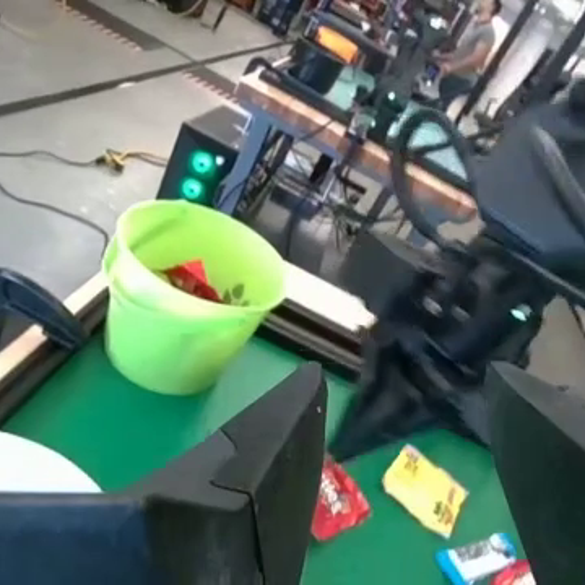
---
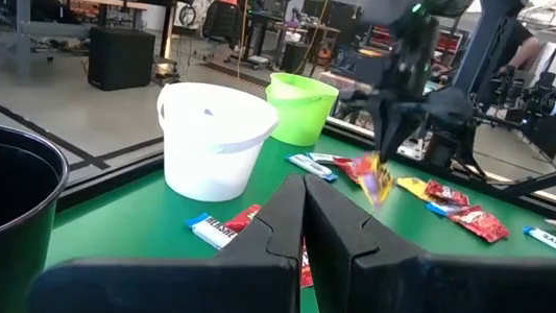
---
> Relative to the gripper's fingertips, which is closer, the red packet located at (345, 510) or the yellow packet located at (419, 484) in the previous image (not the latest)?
The red packet.
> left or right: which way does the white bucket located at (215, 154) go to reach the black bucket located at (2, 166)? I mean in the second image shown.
Left.
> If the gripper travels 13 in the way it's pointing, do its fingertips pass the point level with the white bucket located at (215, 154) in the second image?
Yes.
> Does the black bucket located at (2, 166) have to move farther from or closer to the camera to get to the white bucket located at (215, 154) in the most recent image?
Farther.
